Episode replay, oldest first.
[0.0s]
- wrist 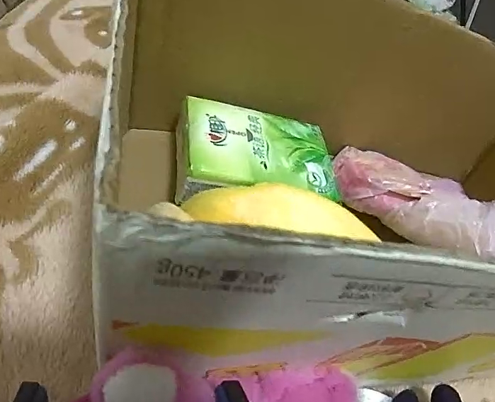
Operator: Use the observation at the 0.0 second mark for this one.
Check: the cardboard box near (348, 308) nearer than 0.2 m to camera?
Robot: Yes
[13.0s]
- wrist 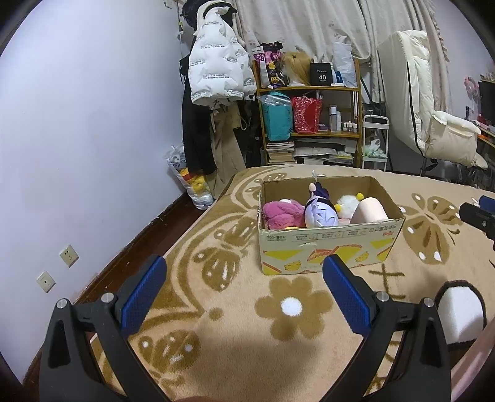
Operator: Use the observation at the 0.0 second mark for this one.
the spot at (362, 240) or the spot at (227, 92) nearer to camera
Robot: The spot at (362, 240)
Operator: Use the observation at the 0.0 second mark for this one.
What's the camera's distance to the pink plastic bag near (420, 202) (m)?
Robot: 0.212 m
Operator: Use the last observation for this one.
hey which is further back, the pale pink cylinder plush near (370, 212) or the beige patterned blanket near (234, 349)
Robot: The pale pink cylinder plush
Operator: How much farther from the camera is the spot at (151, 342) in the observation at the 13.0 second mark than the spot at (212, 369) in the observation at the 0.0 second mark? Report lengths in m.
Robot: 0.085 m
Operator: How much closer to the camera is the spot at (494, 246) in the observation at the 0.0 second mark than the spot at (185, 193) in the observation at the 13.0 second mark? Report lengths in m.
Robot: 1.244 m
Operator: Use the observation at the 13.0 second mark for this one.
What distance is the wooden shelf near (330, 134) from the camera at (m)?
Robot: 1.133 m
